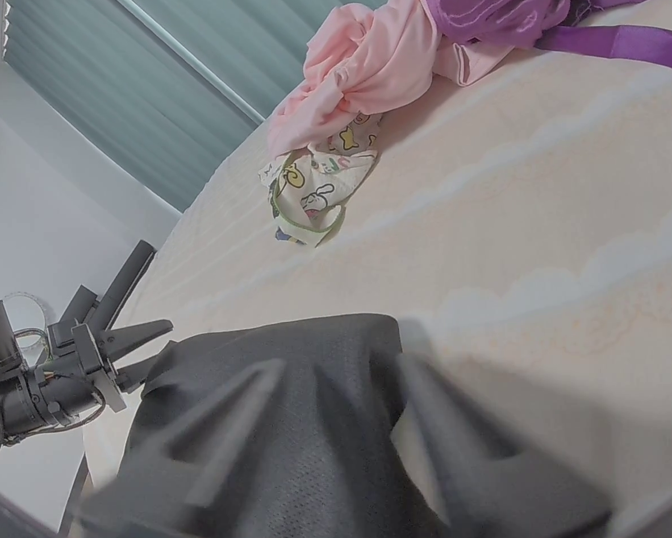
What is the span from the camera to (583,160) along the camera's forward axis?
9.7 cm

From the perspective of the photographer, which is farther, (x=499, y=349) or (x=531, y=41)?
(x=531, y=41)

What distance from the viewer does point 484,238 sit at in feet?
0.40

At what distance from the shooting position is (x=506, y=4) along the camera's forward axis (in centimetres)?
12.0

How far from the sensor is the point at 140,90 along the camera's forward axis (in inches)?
62.43

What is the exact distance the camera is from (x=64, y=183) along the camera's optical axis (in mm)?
1981

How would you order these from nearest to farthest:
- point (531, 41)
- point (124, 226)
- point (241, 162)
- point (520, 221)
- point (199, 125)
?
1. point (520, 221)
2. point (531, 41)
3. point (241, 162)
4. point (199, 125)
5. point (124, 226)

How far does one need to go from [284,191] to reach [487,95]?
16.6cm

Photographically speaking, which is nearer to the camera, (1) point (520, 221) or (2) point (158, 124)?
(1) point (520, 221)

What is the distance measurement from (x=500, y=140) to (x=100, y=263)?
10.264 ft

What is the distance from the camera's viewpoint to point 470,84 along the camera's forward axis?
18.8cm

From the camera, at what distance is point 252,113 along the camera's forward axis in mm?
1645

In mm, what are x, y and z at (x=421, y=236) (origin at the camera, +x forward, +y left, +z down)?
(151, -45, -16)

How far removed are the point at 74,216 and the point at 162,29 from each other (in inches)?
76.08

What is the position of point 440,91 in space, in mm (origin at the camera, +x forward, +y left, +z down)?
(216, -92, -149)

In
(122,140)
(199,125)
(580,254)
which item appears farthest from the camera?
(122,140)

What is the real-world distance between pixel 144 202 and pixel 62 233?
0.84m

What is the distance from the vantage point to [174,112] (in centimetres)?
172.1

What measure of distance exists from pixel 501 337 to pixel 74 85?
118.24 inches

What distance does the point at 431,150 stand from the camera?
0.18m

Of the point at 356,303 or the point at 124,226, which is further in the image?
the point at 124,226

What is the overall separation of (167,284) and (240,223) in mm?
328

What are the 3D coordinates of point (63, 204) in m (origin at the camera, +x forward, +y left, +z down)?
(2.067, 2.529, -0.471)
